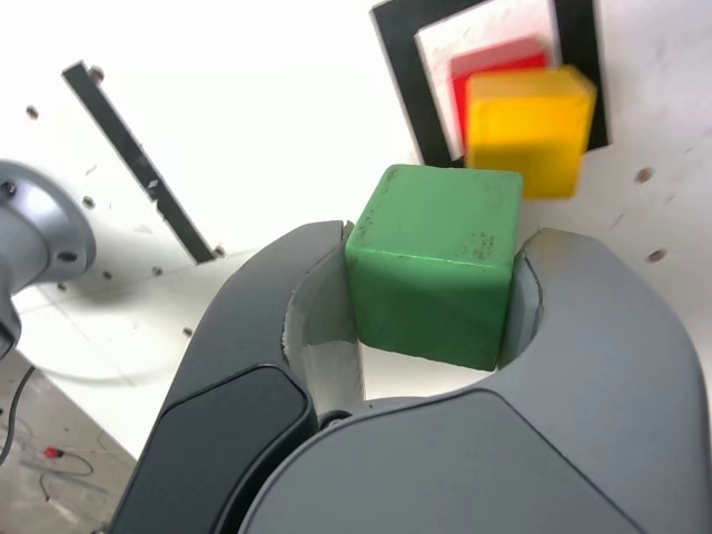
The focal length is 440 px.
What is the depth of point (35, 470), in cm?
252.2
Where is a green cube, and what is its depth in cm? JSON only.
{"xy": [437, 261], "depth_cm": 9.8}
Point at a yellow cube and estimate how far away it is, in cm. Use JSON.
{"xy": [528, 129], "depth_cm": 15.3}
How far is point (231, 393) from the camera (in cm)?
7.0
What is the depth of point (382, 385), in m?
0.378
